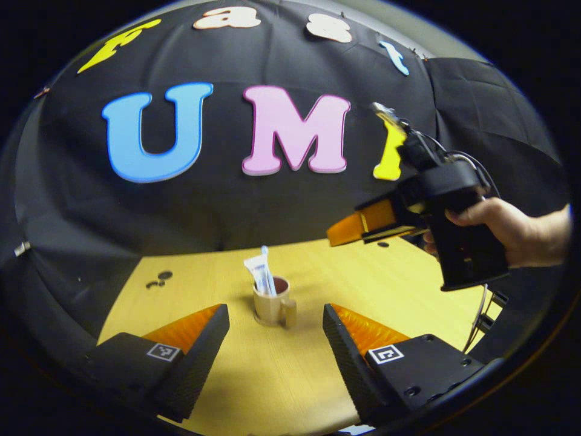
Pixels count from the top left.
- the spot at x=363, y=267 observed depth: 58.2 centimetres
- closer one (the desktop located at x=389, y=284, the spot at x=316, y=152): The desktop located at x=389, y=284
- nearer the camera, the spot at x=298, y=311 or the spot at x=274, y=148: The spot at x=298, y=311
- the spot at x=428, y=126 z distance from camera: 65.0 centimetres
